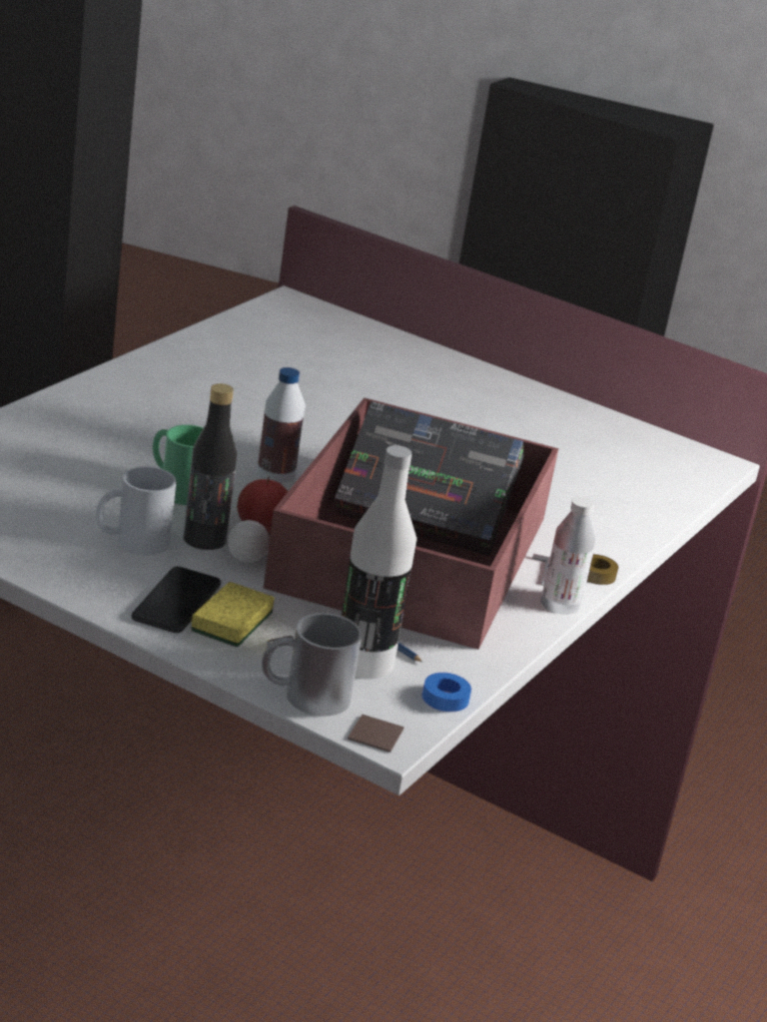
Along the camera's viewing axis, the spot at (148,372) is 3.03 metres out.
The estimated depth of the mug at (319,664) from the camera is 2.22 metres.
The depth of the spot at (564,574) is 2.52 metres.
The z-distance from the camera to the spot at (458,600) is 2.41 metres.
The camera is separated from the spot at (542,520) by 2.77 metres.
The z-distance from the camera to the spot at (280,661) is 2.35 metres.
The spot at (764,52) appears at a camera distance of 5.05 metres.
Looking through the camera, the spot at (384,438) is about 2.68 metres away.
